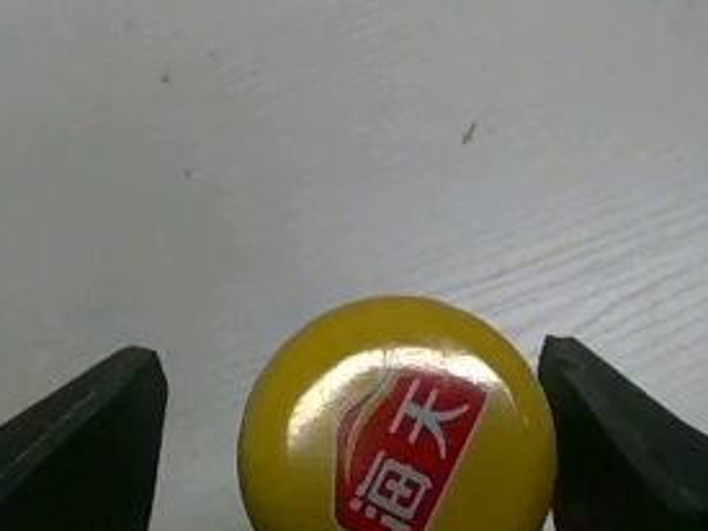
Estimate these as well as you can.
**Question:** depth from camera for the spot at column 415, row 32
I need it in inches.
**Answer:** 12.6 in

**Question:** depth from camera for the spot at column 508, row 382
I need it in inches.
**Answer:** 4.2 in

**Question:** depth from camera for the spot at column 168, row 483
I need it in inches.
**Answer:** 11.5 in

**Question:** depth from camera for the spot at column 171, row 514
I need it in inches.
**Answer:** 11.4 in

